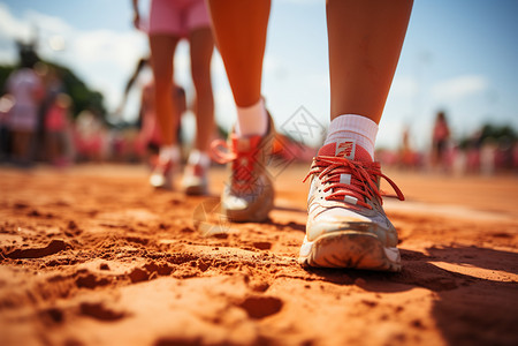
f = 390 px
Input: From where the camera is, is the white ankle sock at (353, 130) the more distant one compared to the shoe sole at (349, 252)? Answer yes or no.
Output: Yes
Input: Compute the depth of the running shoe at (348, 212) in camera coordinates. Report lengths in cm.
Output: Roughly 41 cm
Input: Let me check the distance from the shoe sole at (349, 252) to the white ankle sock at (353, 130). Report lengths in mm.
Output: Roughly 159 mm
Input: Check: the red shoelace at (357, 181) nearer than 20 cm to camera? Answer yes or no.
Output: No
